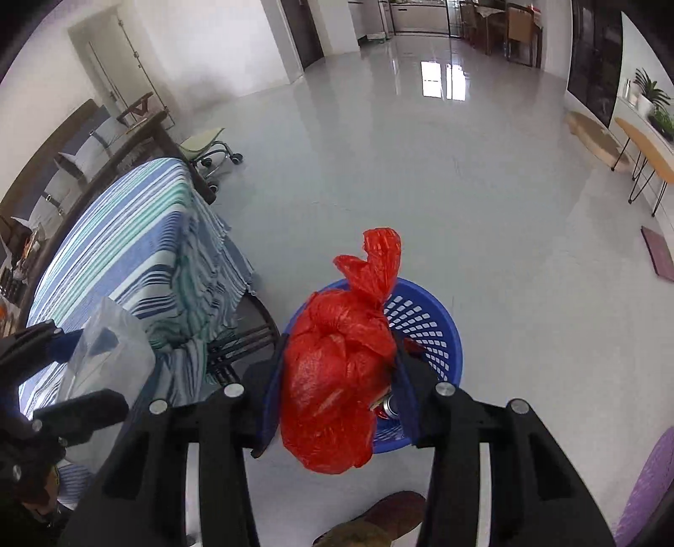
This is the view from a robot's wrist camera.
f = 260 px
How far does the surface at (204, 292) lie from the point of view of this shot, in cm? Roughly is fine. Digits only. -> 34
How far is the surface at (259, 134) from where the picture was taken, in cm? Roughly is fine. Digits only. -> 137
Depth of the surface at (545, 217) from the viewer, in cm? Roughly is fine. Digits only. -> 67
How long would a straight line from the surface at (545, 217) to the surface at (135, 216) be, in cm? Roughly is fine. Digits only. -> 109
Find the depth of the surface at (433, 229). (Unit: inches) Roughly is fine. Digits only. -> 29
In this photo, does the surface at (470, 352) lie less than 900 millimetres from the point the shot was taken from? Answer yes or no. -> yes
